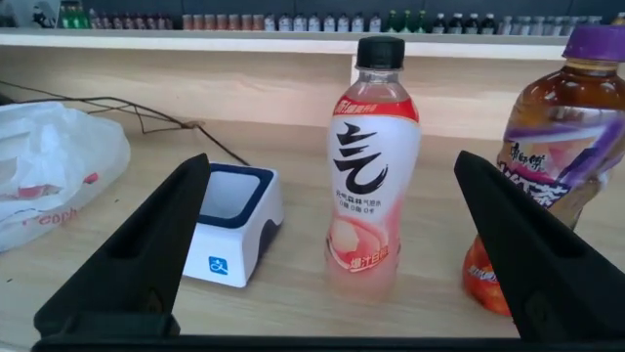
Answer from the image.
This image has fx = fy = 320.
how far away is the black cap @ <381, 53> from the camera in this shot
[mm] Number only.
194
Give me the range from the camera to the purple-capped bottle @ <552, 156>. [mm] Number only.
197
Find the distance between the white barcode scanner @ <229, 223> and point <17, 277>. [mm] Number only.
227
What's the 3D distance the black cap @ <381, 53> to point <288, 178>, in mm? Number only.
298
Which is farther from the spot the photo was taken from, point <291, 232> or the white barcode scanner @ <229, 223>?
point <291, 232>
